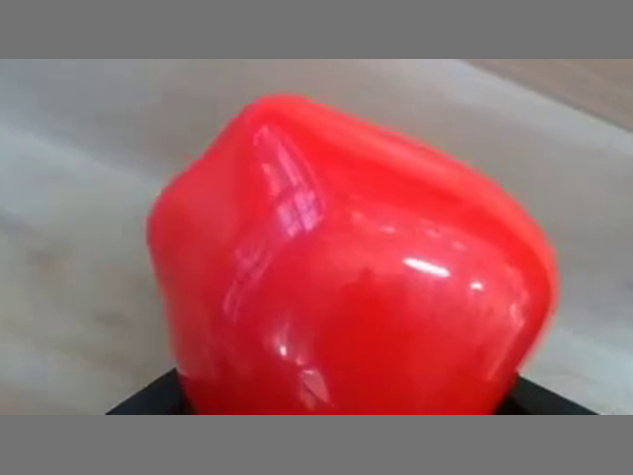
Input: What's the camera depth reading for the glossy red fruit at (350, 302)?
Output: The glossy red fruit at (350, 302) is at a depth of 7.2 cm.
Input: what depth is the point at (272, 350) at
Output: Measured from the camera, the point at (272, 350) is 7.3 cm away.
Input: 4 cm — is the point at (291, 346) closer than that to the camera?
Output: no
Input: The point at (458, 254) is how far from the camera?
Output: In this image, the depth of the point at (458, 254) is roughly 7.8 cm.
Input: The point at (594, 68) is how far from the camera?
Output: The distance between the lens and the point at (594, 68) is 12.4 cm.
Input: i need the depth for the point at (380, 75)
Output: From where the picture was taken, the point at (380, 75) is about 12.1 cm away.
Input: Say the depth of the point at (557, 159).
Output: In camera coordinates, the point at (557, 159) has a depth of 12.7 cm.
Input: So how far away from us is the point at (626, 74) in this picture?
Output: The range from the camera to the point at (626, 74) is 12.5 cm.
